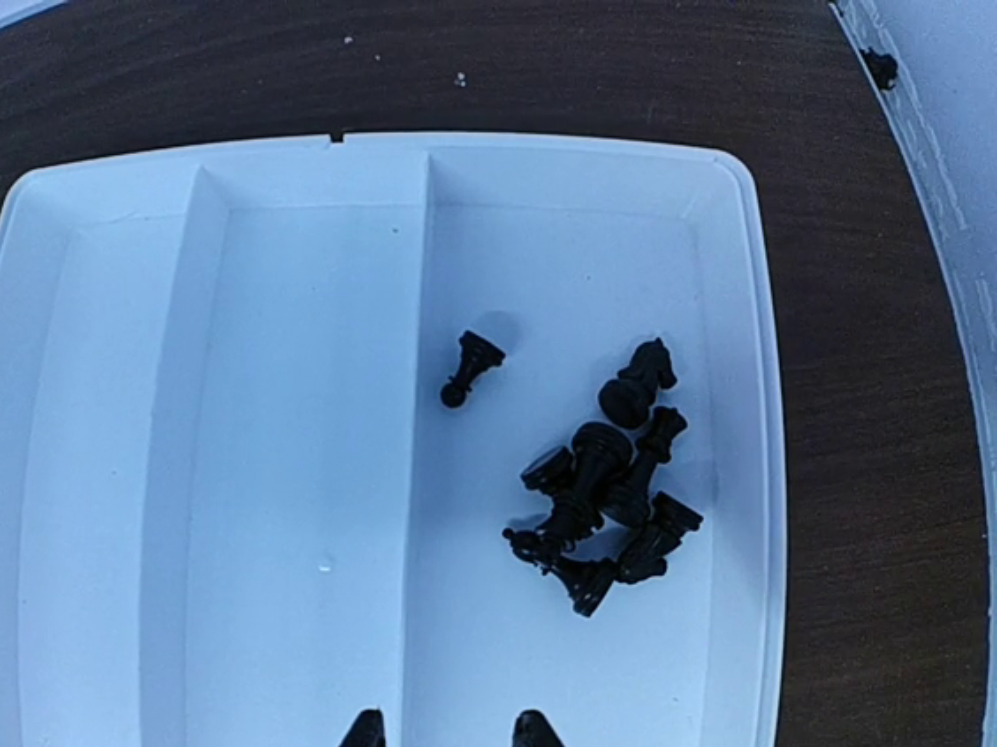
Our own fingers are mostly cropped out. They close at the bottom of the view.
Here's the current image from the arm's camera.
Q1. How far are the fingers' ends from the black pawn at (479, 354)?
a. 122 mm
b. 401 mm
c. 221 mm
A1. a

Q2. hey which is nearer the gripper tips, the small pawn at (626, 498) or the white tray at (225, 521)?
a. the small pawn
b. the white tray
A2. a

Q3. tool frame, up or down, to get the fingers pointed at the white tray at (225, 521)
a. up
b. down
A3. b

